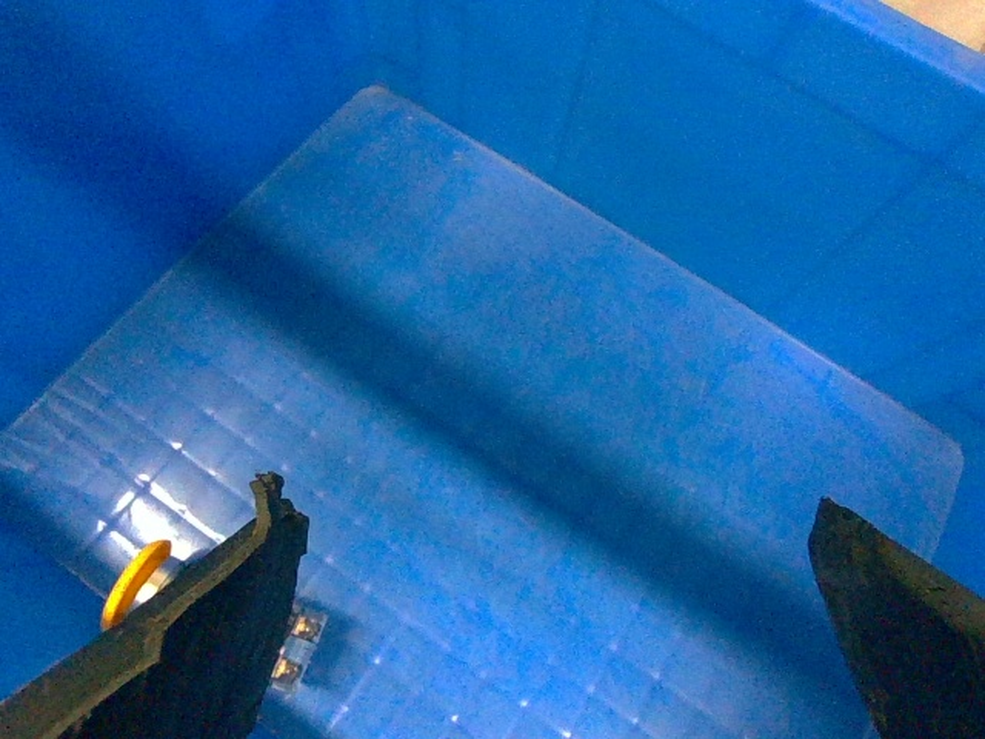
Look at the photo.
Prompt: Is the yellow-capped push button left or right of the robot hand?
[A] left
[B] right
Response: [A]

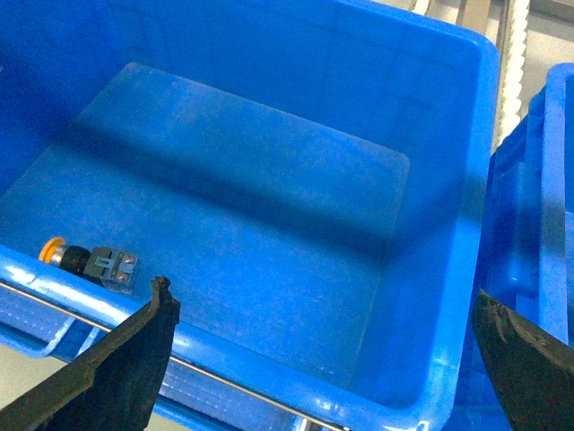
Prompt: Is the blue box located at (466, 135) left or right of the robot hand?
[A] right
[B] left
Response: [A]

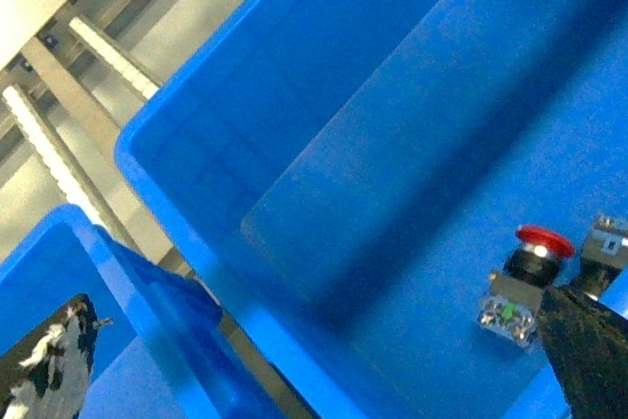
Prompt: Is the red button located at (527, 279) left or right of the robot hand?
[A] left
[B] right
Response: [B]

